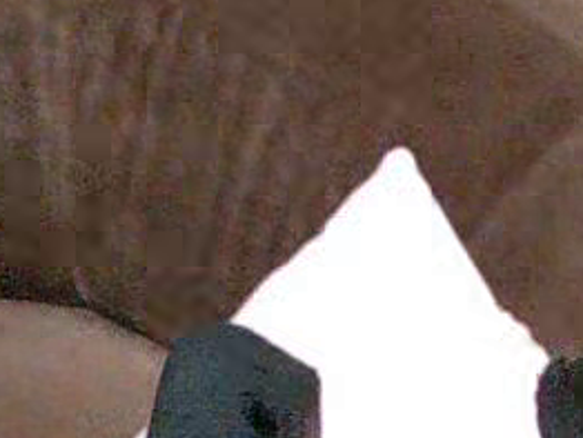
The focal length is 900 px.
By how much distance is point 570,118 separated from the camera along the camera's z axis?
1.666 feet

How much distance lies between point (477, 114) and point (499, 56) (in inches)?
1.52

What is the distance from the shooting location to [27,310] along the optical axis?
2.606ft

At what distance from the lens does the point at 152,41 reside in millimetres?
697

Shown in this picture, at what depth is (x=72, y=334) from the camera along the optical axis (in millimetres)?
769

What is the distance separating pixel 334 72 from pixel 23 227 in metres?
0.315

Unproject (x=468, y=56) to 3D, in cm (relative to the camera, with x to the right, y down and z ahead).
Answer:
(11.1, -10.0, 56.2)

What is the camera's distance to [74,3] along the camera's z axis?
2.363 feet

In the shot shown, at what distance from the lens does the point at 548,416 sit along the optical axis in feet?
0.336

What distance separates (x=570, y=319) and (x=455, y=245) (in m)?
0.089

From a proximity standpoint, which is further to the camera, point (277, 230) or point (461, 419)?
point (277, 230)

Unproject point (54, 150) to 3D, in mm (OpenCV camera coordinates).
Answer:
(-187, -53, 743)

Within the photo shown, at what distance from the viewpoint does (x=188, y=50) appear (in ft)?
2.240

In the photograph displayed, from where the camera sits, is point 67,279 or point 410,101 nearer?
point 410,101

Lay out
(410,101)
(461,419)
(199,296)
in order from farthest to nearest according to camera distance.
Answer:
1. (199,296)
2. (410,101)
3. (461,419)

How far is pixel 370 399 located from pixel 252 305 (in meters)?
0.113

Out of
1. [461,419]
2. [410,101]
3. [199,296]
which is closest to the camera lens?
[461,419]

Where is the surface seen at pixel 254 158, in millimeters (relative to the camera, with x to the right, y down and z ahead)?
(-25, -41, 653)

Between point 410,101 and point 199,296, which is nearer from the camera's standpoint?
point 410,101

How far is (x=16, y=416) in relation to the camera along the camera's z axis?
0.672 metres

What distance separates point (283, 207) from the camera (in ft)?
2.097

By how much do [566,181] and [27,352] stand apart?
46.0cm

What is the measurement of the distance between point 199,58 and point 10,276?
26.9 centimetres
